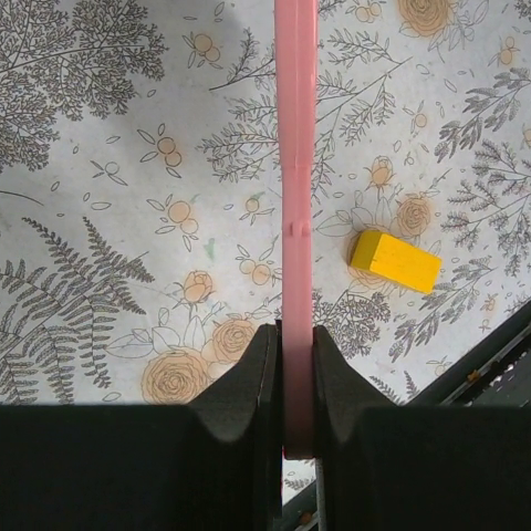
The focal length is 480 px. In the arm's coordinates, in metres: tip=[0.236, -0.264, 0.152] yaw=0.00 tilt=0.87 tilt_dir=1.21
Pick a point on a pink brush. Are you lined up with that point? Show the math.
Pink brush: pixel (297, 116)
Spot straight below the gripper: (205, 285)
Offset right in the picture: about -0.012 m (measured in the arm's xy plane; from this camera angle, the point appears right of the landing spot)
Offset up in the picture: about 0.058 m
Picture right, in the arm's axes = (cos(yaw), sin(yaw)) = (cos(0.00), sin(0.00)) = (1.000, 0.000)
Picture up, in the arm's axes = (-sin(yaw), cos(yaw)) = (0.000, 1.000)
Move = offset right * picture right + offset up * picture up = -0.012 * (1.000, 0.000) + 0.058 * (0.000, 1.000) = (-0.012, 0.058) m
New position = tip + move = (0.236, -0.264) + (-0.012, 0.058) = (0.224, -0.206) m
Length of the move = sqrt((-0.012)^2 + 0.058^2) = 0.059 m
Lined up (within 0.02 m)? 0.059 >= 0.02, so no
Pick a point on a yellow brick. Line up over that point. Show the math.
Yellow brick: pixel (385, 257)
Spot straight below the gripper: (205, 285)
Offset right in the picture: about 0.106 m
Offset up in the picture: about 0.017 m
Picture right, in the arm's axes = (cos(yaw), sin(yaw)) = (cos(0.00), sin(0.00)) = (1.000, 0.000)
Picture up, in the arm's axes = (-sin(yaw), cos(yaw)) = (0.000, 1.000)
Move = offset right * picture right + offset up * picture up = 0.106 * (1.000, 0.000) + 0.017 * (0.000, 1.000) = (0.106, 0.017) m
New position = tip + move = (0.236, -0.264) + (0.106, 0.017) = (0.342, -0.247) m
Length of the move = sqrt(0.106^2 + 0.017^2) = 0.107 m
Already lined up (within 0.02 m)? 0.107 >= 0.02, so no
